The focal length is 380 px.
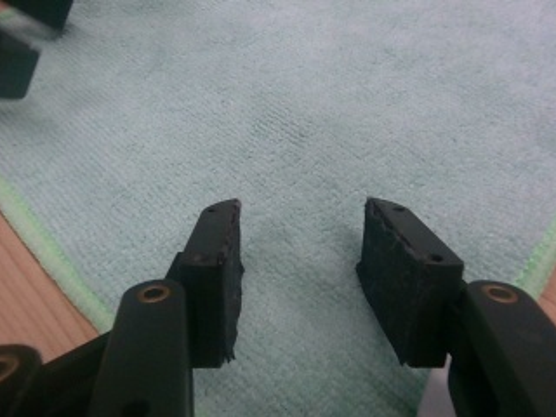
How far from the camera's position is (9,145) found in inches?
5.52

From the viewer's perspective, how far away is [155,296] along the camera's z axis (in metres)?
0.07

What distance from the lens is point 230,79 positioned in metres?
0.15

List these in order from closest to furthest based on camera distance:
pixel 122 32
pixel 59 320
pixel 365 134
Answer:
pixel 59 320, pixel 365 134, pixel 122 32

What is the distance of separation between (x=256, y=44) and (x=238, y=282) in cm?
11.8

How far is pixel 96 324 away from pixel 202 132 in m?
0.07

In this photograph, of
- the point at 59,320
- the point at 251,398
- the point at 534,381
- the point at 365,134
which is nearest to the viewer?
the point at 534,381

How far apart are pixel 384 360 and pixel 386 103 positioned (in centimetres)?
9.2

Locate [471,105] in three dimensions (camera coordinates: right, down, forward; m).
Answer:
(0.070, -0.037, 0.136)

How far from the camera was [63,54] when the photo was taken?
16.6 centimetres

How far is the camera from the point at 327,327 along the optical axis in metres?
0.09

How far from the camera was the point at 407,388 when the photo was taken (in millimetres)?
81

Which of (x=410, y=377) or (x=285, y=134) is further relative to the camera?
(x=285, y=134)

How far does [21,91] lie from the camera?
5.10 inches

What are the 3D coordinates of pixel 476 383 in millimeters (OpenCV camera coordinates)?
(32, 28, 62)

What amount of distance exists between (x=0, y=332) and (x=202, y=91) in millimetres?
105

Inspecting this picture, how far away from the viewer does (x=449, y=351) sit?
70 millimetres

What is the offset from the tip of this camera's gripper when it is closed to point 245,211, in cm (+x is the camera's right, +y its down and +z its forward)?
(-1.6, -0.6, -0.6)

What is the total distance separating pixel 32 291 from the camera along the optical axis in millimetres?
111

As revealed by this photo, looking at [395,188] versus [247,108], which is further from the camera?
[247,108]

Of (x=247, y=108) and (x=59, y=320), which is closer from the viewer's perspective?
(x=59, y=320)

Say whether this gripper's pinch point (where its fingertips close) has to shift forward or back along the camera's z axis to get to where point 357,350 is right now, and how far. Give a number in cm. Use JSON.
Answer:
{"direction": "back", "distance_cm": 2.7}

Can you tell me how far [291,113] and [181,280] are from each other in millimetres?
86

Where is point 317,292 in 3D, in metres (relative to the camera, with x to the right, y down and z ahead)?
(0.010, 0.021, 0.093)

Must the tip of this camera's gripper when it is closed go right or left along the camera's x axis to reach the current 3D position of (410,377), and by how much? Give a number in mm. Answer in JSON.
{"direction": "right", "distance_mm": 22}

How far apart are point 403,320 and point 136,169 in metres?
0.10

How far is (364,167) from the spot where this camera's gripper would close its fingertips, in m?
0.03
